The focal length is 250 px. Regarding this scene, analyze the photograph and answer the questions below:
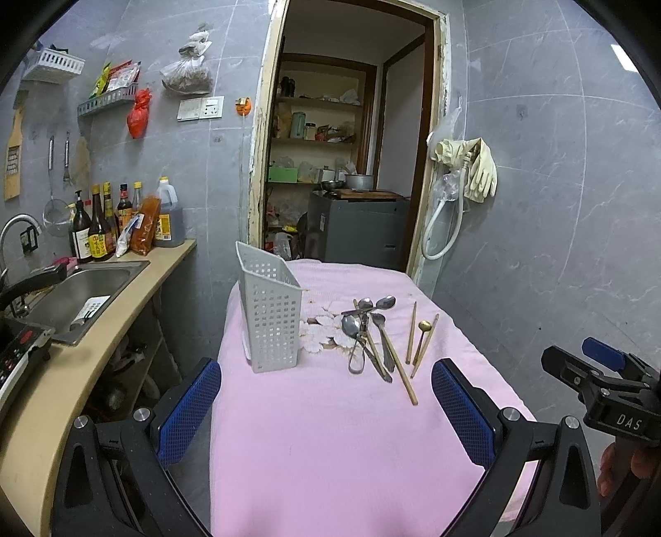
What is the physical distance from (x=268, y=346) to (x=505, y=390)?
409 millimetres

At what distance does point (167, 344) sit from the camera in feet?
3.404

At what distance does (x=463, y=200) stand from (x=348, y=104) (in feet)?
5.227

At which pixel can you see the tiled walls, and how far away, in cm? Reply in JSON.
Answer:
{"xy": [537, 206], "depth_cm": 56.2}

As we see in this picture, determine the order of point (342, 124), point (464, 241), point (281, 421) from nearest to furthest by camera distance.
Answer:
point (281, 421) → point (464, 241) → point (342, 124)

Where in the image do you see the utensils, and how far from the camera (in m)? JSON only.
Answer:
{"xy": [390, 343], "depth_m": 0.448}

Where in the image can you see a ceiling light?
(620,51)

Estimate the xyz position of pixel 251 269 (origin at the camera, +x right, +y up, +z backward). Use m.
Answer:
(-0.119, 0.029, -0.394)

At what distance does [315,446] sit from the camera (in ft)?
0.852

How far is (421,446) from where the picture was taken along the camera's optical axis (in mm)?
262

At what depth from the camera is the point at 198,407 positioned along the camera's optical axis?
0.083 metres

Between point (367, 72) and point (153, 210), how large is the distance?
2.087 meters

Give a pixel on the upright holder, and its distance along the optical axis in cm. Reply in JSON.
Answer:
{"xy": [271, 318], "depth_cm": 32.4}

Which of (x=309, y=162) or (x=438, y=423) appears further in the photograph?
(x=309, y=162)

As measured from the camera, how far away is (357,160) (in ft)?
6.558

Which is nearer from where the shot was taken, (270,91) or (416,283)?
(270,91)

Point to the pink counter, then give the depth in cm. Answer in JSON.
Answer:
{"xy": [330, 445], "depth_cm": 26.2}

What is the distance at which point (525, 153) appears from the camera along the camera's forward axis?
0.559m

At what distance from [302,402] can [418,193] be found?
1.025 metres

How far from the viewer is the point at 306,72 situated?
5.390ft

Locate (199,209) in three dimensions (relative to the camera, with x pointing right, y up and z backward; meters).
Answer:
(-0.473, 0.292, -0.831)

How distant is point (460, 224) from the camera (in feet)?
2.982
